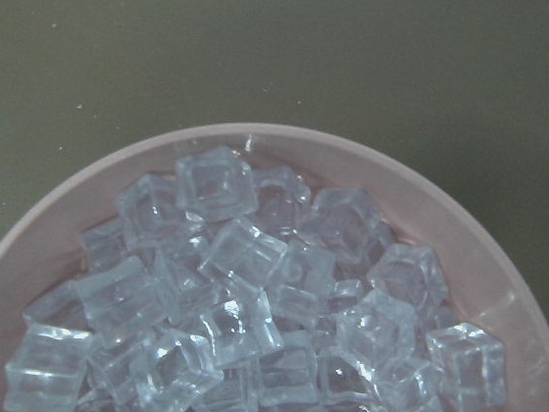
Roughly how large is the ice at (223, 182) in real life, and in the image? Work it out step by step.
True size: about 2.7 cm
Edges: (178, 192), (251, 177)
Apparent size = sqrt((251 - 178)^2 + (192 - 177)^2) = 75 px
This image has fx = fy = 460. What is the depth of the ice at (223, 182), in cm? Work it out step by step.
Distance from the camera = focal length * true size / apparent size = 460 * 2.7 / 75 = 16.6 cm
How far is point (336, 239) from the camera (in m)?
0.177
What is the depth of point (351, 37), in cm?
24.6
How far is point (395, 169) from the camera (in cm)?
14.1
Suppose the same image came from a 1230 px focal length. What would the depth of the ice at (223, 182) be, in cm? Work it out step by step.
Distance from the camera = focal length * true size / apparent size = 1230 * 2.7 / 75 = 44.3 cm
